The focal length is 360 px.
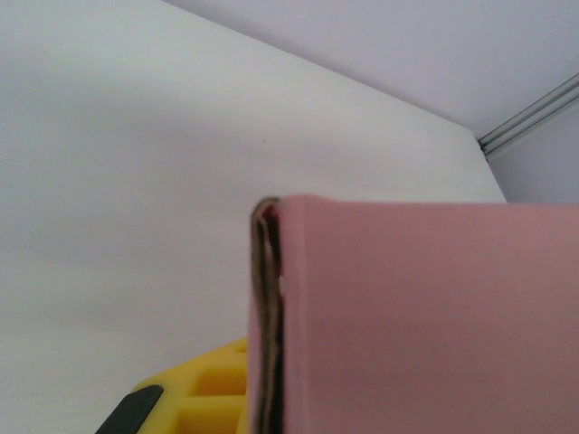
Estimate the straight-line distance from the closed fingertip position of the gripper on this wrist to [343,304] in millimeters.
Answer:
49

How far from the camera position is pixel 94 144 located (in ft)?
0.888

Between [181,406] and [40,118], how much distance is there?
27.8 centimetres

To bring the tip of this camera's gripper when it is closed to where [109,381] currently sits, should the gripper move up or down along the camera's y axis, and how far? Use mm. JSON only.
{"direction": "down", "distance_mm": 62}

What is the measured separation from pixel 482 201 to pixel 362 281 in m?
0.636

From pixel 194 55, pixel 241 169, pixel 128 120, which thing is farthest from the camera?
pixel 194 55

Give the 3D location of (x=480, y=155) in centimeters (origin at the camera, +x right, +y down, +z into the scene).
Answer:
(38.3, -12.2, 69.4)

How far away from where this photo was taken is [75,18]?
0.316m

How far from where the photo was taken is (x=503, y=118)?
74.5cm

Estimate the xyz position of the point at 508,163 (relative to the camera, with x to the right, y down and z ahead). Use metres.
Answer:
(0.477, -0.115, 0.754)

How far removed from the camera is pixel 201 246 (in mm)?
280

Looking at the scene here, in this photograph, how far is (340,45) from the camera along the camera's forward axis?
1.706ft

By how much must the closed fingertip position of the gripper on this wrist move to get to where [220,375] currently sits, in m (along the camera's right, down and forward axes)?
(-0.015, -0.003, -0.022)

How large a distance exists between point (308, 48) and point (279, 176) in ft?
0.854

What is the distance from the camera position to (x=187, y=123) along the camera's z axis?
13.00 inches

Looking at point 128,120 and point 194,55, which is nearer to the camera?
point 128,120

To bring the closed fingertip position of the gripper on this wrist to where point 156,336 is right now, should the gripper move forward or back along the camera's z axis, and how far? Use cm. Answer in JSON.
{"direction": "forward", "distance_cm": 13.9}

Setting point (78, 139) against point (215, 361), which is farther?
point (78, 139)

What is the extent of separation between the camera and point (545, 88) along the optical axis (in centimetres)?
67.0

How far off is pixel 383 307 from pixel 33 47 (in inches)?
13.75

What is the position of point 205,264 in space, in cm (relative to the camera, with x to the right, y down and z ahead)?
(-6.2, 3.7, 27.5)

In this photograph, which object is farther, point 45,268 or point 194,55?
point 194,55

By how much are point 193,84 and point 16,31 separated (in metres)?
0.144

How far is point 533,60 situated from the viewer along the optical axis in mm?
597

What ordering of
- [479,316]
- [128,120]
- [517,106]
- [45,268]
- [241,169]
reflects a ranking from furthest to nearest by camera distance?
[517,106]
[241,169]
[128,120]
[45,268]
[479,316]

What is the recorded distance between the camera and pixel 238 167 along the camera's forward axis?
339mm

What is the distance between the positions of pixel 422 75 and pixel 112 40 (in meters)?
0.482
